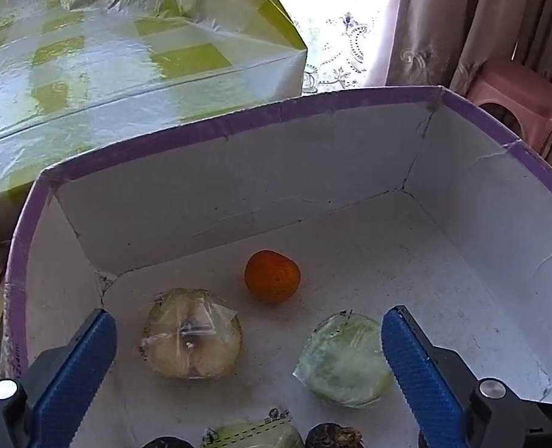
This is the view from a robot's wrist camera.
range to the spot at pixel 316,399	8.6in
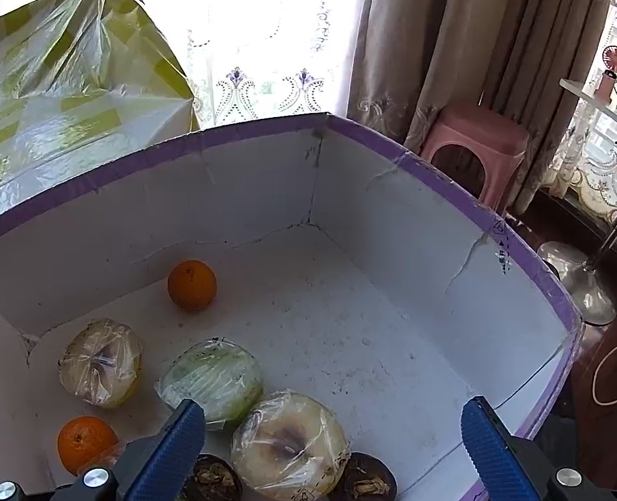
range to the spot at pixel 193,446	3.8in
